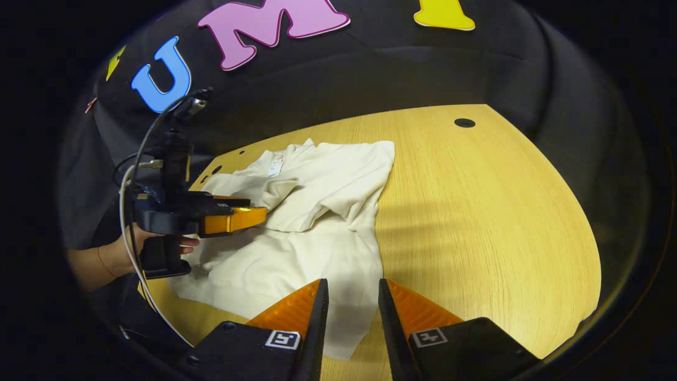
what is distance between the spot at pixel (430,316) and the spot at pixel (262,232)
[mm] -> 305 mm
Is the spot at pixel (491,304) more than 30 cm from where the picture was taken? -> No
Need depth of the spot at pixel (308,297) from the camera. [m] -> 0.119 m
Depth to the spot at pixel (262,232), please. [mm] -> 323 mm
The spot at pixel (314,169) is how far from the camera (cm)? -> 42.1 cm
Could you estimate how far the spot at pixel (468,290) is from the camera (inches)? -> 6.4 in
